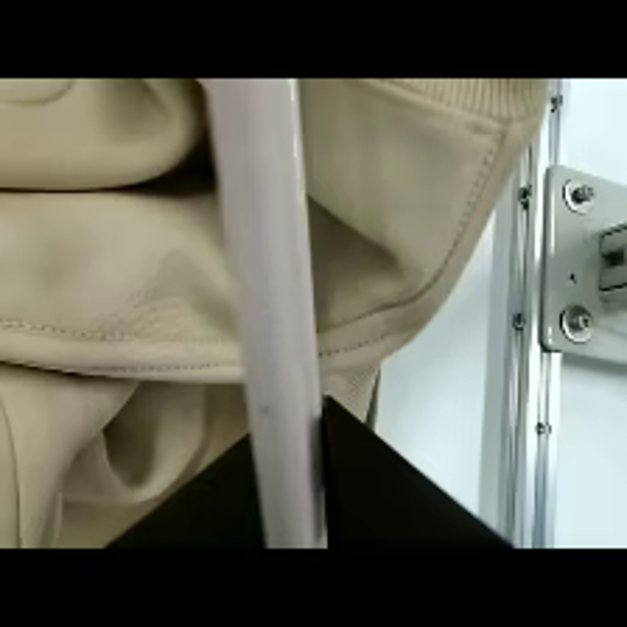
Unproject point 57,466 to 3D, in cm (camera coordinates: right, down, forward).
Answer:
(-7.2, 4.4, 20.6)

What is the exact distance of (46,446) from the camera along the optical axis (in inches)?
7.96

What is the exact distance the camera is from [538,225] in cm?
35.0

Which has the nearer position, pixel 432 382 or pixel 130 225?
pixel 130 225

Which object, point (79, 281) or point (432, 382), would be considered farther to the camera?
point (432, 382)

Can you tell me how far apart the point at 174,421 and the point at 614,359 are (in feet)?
0.755

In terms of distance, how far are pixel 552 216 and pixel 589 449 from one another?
12.4 cm

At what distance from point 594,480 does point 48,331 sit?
28.7cm

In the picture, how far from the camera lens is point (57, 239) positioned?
0.213m

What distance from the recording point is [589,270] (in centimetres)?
34.6

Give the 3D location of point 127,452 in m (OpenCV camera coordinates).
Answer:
(-0.061, 0.047, 0.247)

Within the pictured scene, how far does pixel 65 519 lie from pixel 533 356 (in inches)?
9.08

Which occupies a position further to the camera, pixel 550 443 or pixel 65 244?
pixel 550 443

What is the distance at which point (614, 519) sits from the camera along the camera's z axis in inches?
13.93

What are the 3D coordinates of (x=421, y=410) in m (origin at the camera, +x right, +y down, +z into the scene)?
(0.062, 0.042, 0.326)

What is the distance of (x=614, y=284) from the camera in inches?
13.33

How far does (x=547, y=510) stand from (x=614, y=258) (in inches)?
5.22

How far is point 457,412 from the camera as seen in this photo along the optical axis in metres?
0.332

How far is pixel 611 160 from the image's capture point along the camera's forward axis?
1.270 ft

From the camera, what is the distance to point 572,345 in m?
0.337

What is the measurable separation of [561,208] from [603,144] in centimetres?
6.9
